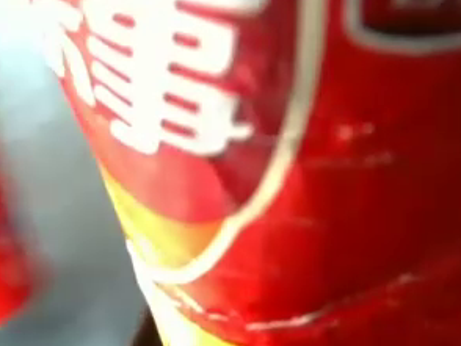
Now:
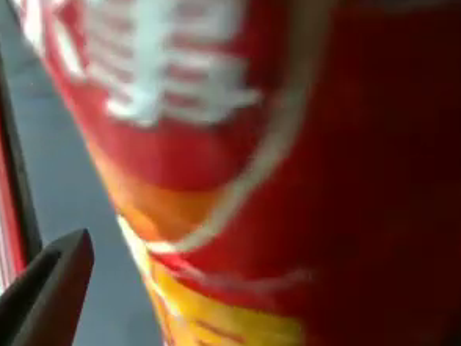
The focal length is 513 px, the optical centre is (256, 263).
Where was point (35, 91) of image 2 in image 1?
out of view
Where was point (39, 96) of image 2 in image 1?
out of view
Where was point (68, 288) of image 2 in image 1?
on the gripper
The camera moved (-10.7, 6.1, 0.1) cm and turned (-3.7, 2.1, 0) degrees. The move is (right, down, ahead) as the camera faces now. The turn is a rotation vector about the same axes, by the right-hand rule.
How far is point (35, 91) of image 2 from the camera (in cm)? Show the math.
In image 1: out of view, so can't triangulate
Depth by eye ≈ 28.7 cm
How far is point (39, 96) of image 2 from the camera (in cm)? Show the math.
In image 1: out of view, so can't triangulate
Depth by eye ≈ 28.5 cm
